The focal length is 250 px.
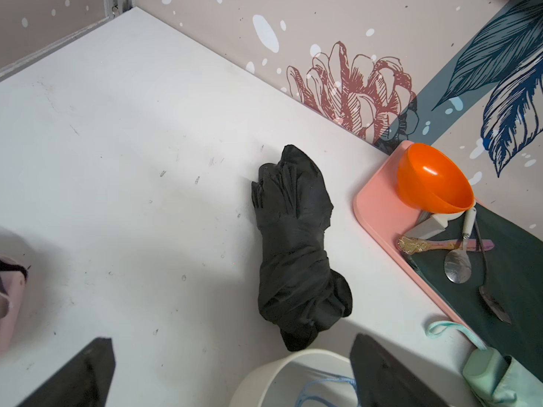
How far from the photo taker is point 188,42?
415 mm

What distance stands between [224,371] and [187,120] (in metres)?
0.28

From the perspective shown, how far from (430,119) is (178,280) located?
508 mm

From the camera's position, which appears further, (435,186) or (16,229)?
(435,186)

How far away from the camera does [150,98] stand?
31.8 centimetres

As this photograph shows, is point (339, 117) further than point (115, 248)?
Yes

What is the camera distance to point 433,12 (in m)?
0.40

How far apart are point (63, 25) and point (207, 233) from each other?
15.94 inches

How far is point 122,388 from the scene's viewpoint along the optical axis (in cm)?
16.8

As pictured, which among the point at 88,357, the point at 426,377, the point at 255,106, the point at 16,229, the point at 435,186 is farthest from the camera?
the point at 435,186

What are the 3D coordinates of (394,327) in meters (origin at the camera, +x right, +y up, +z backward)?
(0.138, -0.133, -0.311)

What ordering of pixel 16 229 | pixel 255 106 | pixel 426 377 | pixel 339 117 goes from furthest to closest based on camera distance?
pixel 339 117 → pixel 255 106 → pixel 426 377 → pixel 16 229

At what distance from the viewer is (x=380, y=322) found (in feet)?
1.00

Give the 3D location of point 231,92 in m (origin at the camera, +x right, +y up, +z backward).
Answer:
(-0.066, 0.167, -0.398)

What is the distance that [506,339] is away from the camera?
36.9cm

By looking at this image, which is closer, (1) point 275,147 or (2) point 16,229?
(2) point 16,229

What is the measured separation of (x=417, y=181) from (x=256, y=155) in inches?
8.93

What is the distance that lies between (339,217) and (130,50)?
1.243 feet

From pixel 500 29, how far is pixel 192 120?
0.45 meters

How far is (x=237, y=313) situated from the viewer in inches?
9.19

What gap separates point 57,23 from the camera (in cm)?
34.1

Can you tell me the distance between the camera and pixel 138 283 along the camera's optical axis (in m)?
0.21

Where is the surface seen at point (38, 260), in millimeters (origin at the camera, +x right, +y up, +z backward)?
(-192, -44, -178)
